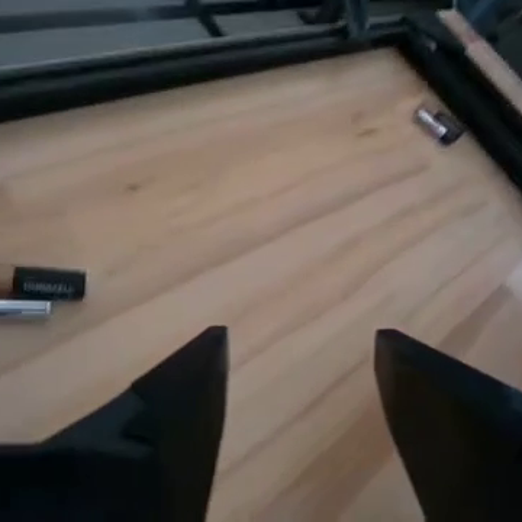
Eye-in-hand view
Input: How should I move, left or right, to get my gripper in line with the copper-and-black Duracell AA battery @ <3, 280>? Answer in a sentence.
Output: With respect to the fingers, the copper-and-black Duracell AA battery @ <3, 280> is located on the left.
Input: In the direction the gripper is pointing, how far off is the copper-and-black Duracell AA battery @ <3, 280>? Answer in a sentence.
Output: The forward distance from the fingertips along the gripper's pointing direction to the copper-and-black Duracell AA battery @ <3, 280> is 104 mm.
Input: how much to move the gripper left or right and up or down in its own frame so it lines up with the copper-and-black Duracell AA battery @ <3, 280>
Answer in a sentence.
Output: To center the copper-and-black Duracell AA battery @ <3, 280> on the tool axis, the gripper moves 128 mm left and 25 mm down.
